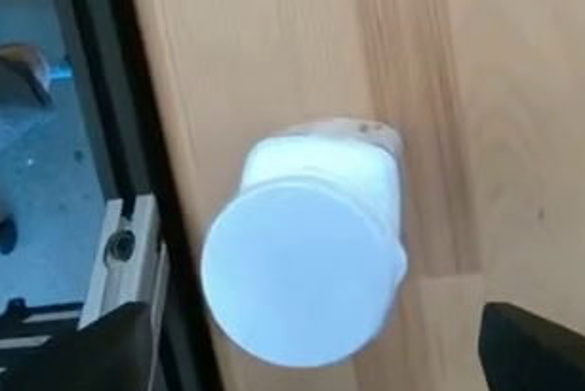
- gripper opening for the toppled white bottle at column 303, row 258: 3.8 cm
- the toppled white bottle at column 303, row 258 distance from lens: 12.0 cm
